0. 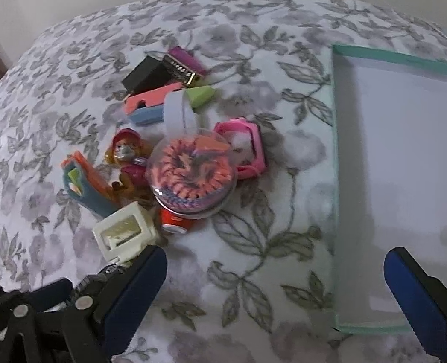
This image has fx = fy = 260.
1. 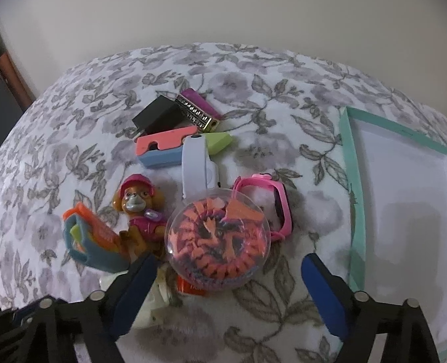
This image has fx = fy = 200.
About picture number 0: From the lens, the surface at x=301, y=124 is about 25 centimeters away.
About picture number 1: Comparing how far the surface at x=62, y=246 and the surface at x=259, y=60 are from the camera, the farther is the surface at x=259, y=60.
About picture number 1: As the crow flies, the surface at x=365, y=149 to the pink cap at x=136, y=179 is 26 centimeters.
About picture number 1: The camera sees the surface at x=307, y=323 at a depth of 12 centimeters.
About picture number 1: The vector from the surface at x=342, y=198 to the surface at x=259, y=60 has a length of 29 centimeters.
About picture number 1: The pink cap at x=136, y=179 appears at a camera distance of 16 centimeters.
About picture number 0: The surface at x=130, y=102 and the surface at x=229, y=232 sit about 19 centimeters from each other.
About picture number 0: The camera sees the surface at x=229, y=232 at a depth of 22 centimeters.
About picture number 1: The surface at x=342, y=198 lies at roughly 18 centimeters from the camera.
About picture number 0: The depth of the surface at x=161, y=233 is 23 centimeters.
